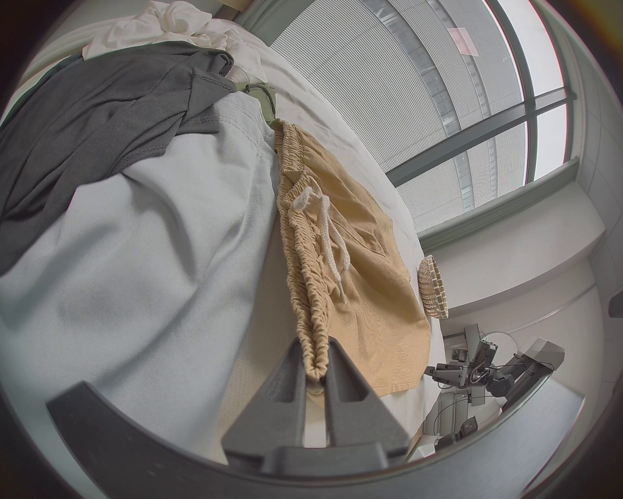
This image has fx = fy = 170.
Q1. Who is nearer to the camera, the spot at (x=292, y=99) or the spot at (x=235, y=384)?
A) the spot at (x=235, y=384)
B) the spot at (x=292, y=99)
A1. A)

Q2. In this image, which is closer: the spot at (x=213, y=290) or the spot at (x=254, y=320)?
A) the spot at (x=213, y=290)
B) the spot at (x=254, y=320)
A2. A)

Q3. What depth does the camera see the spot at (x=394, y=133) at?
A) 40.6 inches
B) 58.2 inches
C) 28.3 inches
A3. A)

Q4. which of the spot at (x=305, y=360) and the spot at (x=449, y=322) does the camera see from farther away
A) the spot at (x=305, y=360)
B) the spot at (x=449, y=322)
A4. B)

